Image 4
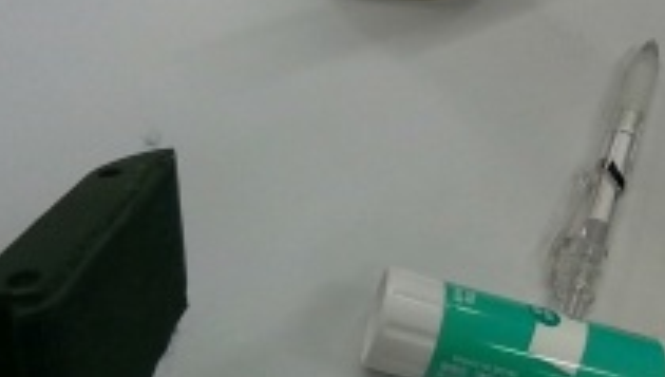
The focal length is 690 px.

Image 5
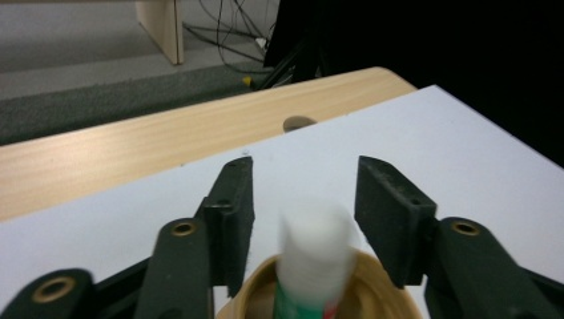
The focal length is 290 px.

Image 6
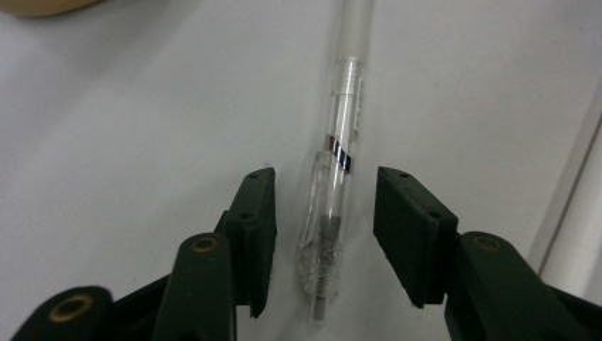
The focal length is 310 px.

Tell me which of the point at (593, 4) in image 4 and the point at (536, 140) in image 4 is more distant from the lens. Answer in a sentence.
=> Of the point at (593, 4) in image 4 and the point at (536, 140) in image 4, the more remote from the camera is the point at (593, 4) in image 4.
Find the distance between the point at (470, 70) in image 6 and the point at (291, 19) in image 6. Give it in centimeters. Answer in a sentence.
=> Taking depth into account, the point at (470, 70) in image 6 and the point at (291, 19) in image 6 are 8.0 centimeters apart.
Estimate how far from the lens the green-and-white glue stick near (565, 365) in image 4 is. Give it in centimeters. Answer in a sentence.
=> The green-and-white glue stick near (565, 365) in image 4 appears at a camera distance of 16.1 centimeters.
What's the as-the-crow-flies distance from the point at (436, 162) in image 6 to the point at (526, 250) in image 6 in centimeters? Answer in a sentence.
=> Taking depth into account, the point at (436, 162) in image 6 and the point at (526, 250) in image 6 are 4.9 centimeters apart.
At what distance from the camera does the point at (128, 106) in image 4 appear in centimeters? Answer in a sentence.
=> The distance between the lens and the point at (128, 106) in image 4 is 21.6 centimeters.
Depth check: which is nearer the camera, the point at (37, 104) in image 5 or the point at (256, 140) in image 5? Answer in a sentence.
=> The point at (37, 104) in image 5 and the point at (256, 140) in image 5 differ in depth, and the closer of them is the point at (256, 140) in image 5.
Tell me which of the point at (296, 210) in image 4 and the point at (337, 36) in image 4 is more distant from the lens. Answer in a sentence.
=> From the camera's viewpoint, the farther of the point at (296, 210) in image 4 and the point at (337, 36) in image 4 is the point at (337, 36) in image 4.
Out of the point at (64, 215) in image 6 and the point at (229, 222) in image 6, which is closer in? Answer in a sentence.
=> Of the point at (64, 215) in image 6 and the point at (229, 222) in image 6, the lower depth value goes to the point at (229, 222) in image 6.
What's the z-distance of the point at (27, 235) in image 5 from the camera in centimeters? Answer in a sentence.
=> The estimated depth of the point at (27, 235) in image 5 from the camera is 18.3 centimeters.
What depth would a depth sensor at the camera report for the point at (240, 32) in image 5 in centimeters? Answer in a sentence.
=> In camera coordinates, the point at (240, 32) in image 5 has a depth of 199.1 centimeters.
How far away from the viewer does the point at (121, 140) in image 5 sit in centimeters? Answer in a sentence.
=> The distance between the lens and the point at (121, 140) in image 5 is 27.9 centimeters.
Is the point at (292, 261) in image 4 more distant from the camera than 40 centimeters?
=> no
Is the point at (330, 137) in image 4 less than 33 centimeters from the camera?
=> yes
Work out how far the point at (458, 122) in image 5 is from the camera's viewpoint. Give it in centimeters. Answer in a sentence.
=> The point at (458, 122) in image 5 has a depth from the camera of 38.1 centimeters.
